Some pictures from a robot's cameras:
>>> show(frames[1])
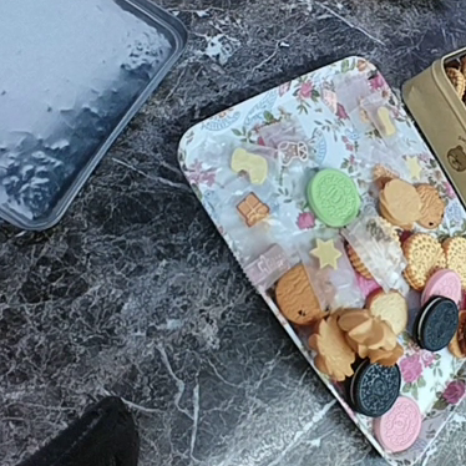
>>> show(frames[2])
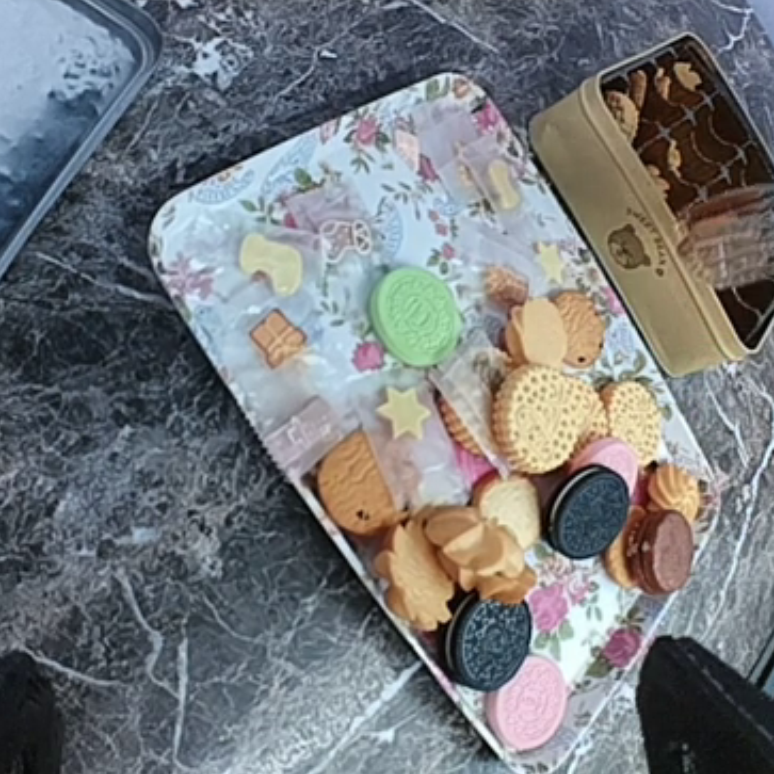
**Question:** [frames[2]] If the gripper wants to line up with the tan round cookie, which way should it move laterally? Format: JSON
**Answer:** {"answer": "right"}

